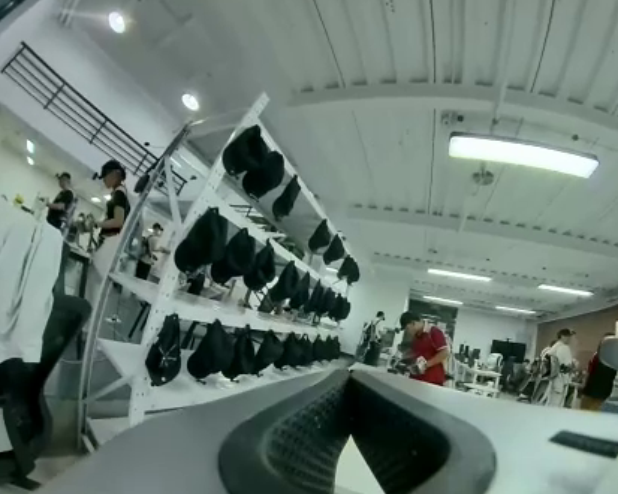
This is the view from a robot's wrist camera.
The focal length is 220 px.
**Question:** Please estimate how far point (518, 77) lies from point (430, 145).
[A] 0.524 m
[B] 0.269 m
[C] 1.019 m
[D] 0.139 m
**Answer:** [C]

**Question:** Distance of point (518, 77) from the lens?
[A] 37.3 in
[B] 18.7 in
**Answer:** [A]

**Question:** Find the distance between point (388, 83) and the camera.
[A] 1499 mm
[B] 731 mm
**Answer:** [A]

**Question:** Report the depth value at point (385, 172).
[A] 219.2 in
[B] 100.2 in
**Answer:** [B]

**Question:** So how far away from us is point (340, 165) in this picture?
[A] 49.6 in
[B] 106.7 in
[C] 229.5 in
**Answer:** [B]

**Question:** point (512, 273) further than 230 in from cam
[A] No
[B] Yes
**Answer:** [A]

